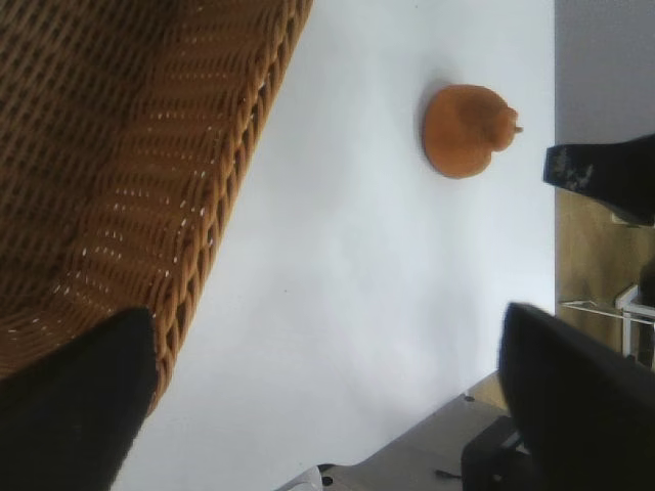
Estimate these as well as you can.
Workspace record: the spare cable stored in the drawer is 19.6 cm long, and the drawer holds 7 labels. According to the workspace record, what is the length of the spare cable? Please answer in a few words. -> 19.6 cm
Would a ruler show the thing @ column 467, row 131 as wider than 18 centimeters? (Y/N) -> N
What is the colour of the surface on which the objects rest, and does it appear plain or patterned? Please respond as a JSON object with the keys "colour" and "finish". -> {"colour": "white", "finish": "plain"}
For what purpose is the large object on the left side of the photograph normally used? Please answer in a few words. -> Holding or carrying items.
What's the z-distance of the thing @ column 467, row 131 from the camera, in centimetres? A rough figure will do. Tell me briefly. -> 47 centimeters, roughly.
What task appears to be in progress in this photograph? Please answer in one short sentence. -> A gripper appears to be handling a small orange-brown object beside a woven basket.
